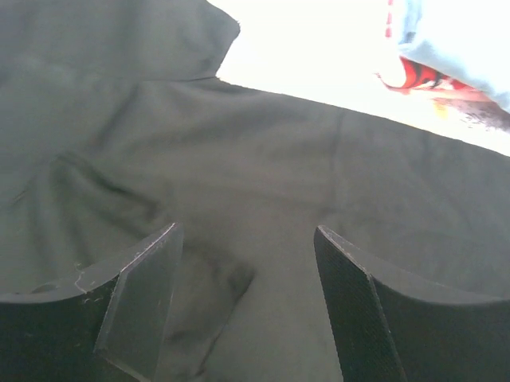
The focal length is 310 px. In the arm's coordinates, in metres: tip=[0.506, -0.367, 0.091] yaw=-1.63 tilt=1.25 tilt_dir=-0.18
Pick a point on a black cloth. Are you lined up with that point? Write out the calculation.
Black cloth: at (260, 167)
Where the gripper would land if lowered vertically: (211, 253)
Offset right in the picture: about 0.036 m
Offset up in the picture: about 0.068 m
Picture right, in the arm's axes = (cos(yaw), sin(yaw)) = (cos(-1.63), sin(-1.63)) = (-0.059, -0.998)
Picture up, in the arm's axes = (-sin(yaw), cos(yaw)) = (0.998, -0.059)
Move = offset right * picture right + offset up * picture up = 0.036 * (-0.059, -0.998) + 0.068 * (0.998, -0.059) = (0.066, -0.040) m
Goal = tip + move = (0.506, -0.367) + (0.066, -0.040) = (0.572, -0.407) m
Length of the move = sqrt(0.066^2 + (-0.040)^2) = 0.077 m
Lined up (within 0.02 m)? 0.077 >= 0.02, so no
